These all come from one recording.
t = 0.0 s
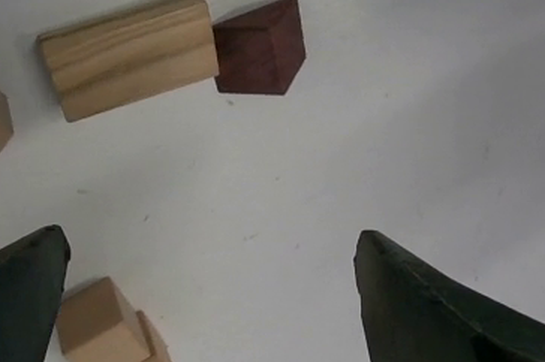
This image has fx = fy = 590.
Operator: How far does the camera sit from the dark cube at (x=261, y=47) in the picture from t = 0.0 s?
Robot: 224 mm
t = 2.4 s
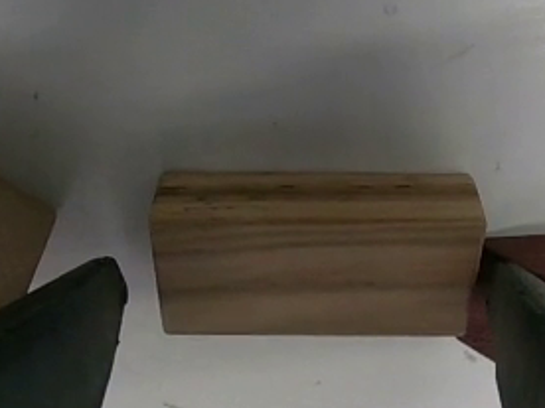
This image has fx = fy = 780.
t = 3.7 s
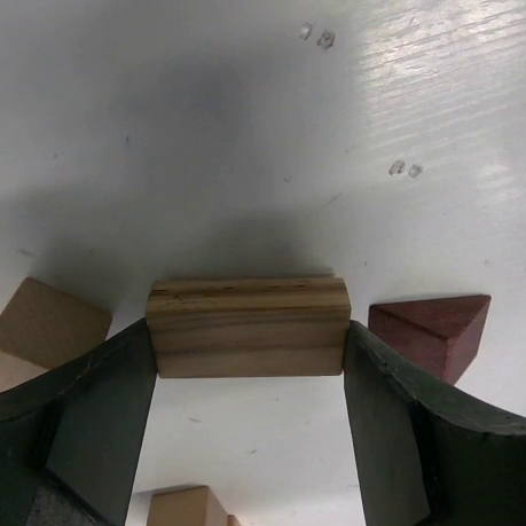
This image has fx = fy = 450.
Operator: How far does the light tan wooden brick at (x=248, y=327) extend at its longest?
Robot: 59 mm
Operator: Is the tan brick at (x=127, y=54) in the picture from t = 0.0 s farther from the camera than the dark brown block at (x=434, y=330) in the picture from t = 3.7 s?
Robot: yes
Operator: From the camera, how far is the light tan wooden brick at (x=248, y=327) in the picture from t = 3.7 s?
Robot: 133 mm
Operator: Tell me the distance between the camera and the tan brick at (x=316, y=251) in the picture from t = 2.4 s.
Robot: 140 mm
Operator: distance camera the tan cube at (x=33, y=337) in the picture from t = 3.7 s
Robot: 127 mm
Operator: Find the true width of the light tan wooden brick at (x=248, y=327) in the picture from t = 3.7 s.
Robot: 31 mm
